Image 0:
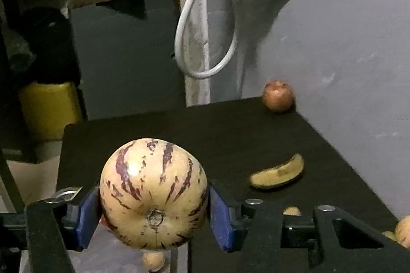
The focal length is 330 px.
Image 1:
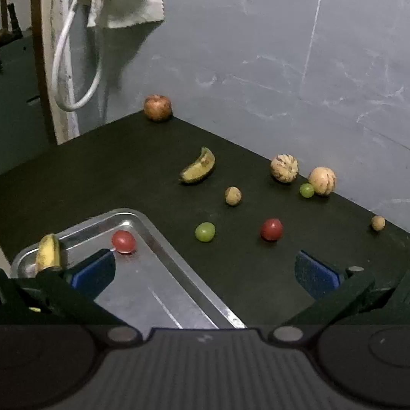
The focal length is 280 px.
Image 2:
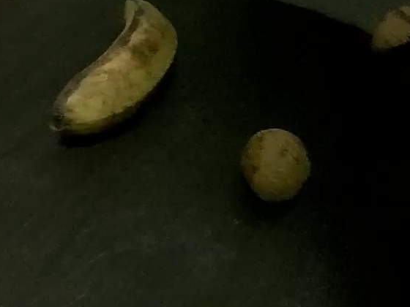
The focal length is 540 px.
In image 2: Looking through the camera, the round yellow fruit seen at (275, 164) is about 203 mm away.
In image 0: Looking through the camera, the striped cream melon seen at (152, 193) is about 123 mm away.
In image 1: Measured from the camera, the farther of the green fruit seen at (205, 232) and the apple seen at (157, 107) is the apple.
